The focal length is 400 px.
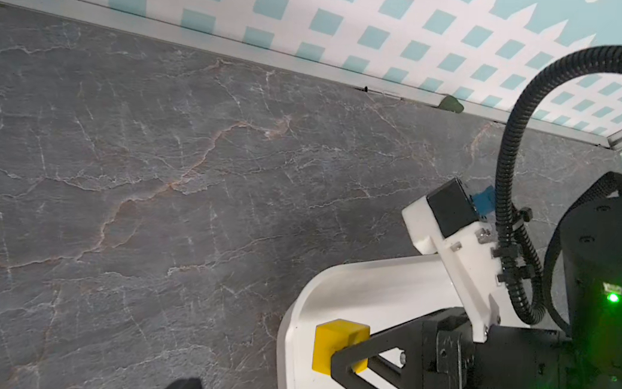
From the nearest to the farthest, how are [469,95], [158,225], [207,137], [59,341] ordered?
[59,341] → [158,225] → [207,137] → [469,95]

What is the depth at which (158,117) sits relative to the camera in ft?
1.225

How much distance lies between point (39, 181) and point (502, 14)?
0.460 meters

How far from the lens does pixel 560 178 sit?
1.876 feet

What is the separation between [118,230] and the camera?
1.100 ft

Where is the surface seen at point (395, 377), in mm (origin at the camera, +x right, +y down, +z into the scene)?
(57, 110, 258)

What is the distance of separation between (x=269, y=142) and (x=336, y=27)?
0.482 feet

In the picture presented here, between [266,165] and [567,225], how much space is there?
0.277 meters

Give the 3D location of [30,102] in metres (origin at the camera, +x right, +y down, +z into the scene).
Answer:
(-0.201, -0.066, 0.344)

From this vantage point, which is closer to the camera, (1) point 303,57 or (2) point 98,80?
(2) point 98,80

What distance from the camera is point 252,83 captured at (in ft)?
1.370

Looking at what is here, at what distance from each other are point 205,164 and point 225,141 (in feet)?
0.093

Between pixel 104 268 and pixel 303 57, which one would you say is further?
pixel 303 57

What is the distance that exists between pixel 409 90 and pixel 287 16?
198 mm

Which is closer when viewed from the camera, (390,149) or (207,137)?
(207,137)

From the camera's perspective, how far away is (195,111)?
0.387 m

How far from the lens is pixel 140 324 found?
0.320 metres

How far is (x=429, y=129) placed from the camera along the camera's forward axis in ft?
1.615

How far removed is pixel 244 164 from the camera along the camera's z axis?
38.7 cm

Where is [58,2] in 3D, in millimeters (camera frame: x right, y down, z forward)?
(-213, -159, 397)

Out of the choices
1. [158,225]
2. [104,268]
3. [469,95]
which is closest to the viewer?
[104,268]

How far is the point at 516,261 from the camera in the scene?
0.730ft

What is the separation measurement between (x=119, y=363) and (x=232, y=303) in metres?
0.079
